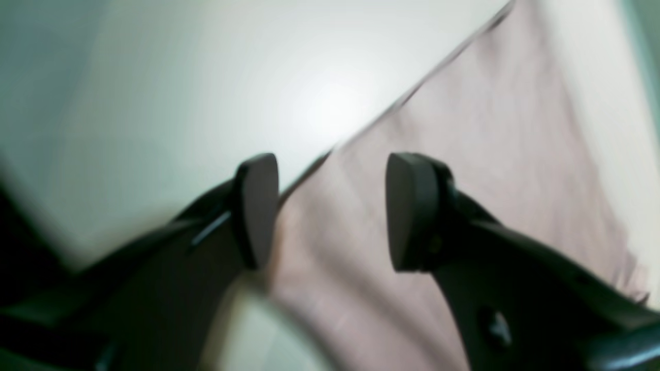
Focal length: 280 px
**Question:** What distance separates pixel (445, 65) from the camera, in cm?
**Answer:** 24.5 centimeters.

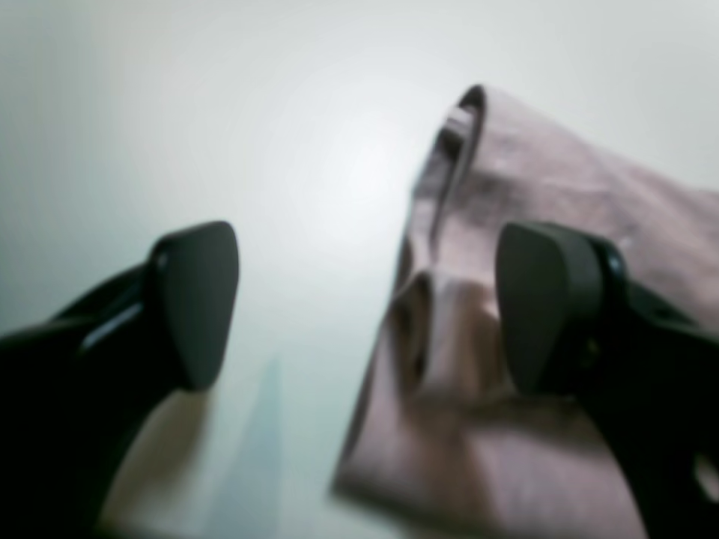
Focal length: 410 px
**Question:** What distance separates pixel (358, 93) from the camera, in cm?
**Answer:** 19.6 centimeters.

